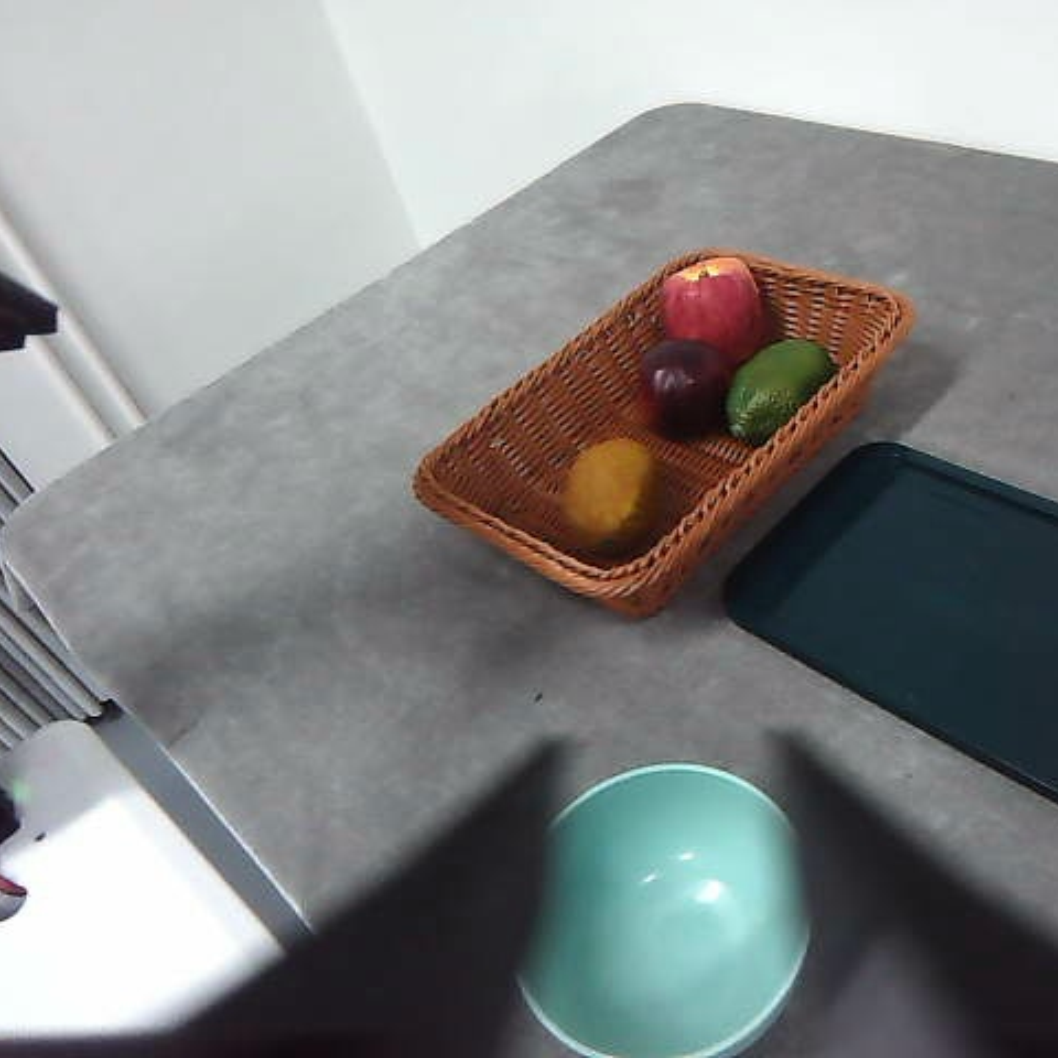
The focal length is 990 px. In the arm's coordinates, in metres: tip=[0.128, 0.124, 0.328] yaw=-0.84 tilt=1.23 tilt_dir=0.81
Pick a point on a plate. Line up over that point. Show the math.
Plate: pixel (1034, 640)
Spot straight below the gripper: below the image
Gap right in the image ≈ 0.120 m
Gap up in the image ≈ 0.262 m
Image right, in the arm's axes = (cos(yaw), sin(yaw)) = (cos(-0.84), sin(-0.84)) = (0.667, -0.745)
Image up, in the arm's axes = (-sin(yaw), cos(yaw)) = (0.745, 0.667)
Move = gap right × image right + gap up × image up = 0.120 × (0.667, -0.745) + 0.262 × (0.745, 0.667) = (0.275, 0.085) m
Target = tip + move = (0.128, 0.124) + (0.275, 0.085) = (0.403, 0.209) m
Length of the move = √(0.275² + 0.085²) = 0.288 m
Lined up already (within 0.02 m)? 0.288 ≥ 0.02, so no
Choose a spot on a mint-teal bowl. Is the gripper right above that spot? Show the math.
Mint-teal bowl: pixel (664, 909)
Spot straight below the gripper: below the image
Gap right in the image ≈ -0.069 m
Gap up in the image ≈ 0.141 m
Image right, in the arm's axes = (cos(yaw), sin(yaw)) = (cos(-0.84), sin(-0.84)) = (0.667, -0.745)
Image up, in the arm's axes = (-sin(yaw), cos(yaw)) = (0.745, 0.667)
Move = gap right × image right + gap up × image up = -0.069 × (0.667, -0.745) + 0.141 × (0.745, 0.667) = (0.059, 0.145) m
Target = tip + move = (0.128, 0.124) + (0.059, 0.145) = (0.187, 0.269) m
Length of the move = √(0.059² + 0.145²) = 0.157 m
Lined up (within 0.02 m)? 0.157 ≥ 0.02, so no
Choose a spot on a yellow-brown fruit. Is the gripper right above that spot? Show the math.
Yellow-brown fruit: pixel (611, 490)
Spot straight below the gripper: below the image
Gap right in the image ≈ -0.084 m
Gap up in the image ≈ 0.354 m
Image right, in the arm's axes = (cos(yaw), sin(yaw)) = (cos(-0.84), sin(-0.84)) = (0.667, -0.745)
Image up, in the arm's axes = (-sin(yaw), cos(yaw)) = (0.745, 0.667)
Move = gap right × image right + gap up × image up = -0.084 × (0.667, -0.745) + 0.354 × (0.745, 0.667) = (0.208, 0.299) m
Target = tip + move = (0.128, 0.124) + (0.208, 0.299) = (0.336, 0.423) m
Length of the move = √(0.208² + 0.299²) = 0.364 m
Lined up (within 0.02 m)? 0.364 ≥ 0.02, so no
